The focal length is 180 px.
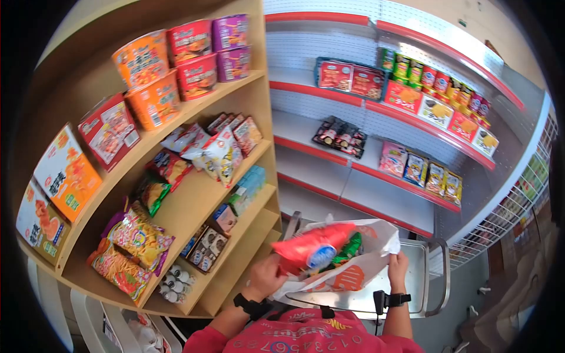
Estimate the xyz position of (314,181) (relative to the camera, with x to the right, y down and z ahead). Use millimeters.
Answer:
(176, -1, 1229)

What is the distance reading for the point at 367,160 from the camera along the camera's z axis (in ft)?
2.724

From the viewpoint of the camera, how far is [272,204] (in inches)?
42.91

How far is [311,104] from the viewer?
3.520ft

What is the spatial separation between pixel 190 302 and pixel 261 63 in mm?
978

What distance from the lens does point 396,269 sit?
365 mm

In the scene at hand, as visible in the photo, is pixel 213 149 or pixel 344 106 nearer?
pixel 213 149

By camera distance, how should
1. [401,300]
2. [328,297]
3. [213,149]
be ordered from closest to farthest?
1. [401,300]
2. [213,149]
3. [328,297]

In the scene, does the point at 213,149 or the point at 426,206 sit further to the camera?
the point at 426,206

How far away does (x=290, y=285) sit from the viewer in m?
0.509

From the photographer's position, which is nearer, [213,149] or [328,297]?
[213,149]

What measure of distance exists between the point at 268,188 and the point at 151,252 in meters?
0.705

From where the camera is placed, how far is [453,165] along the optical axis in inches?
30.71

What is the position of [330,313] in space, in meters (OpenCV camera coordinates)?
(0.108, 0.340, 0.363)

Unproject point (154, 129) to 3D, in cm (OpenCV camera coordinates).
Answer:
(-29.2, -11.3, 30.3)

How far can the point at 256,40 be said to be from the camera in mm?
449

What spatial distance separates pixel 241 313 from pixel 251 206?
64.1 centimetres

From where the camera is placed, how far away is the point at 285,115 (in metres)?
1.269

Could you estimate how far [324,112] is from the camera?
1.067m

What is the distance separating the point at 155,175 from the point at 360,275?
82.2cm

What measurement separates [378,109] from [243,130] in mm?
537

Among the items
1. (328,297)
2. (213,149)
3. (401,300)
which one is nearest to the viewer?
(401,300)

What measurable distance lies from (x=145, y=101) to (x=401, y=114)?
2.717 ft
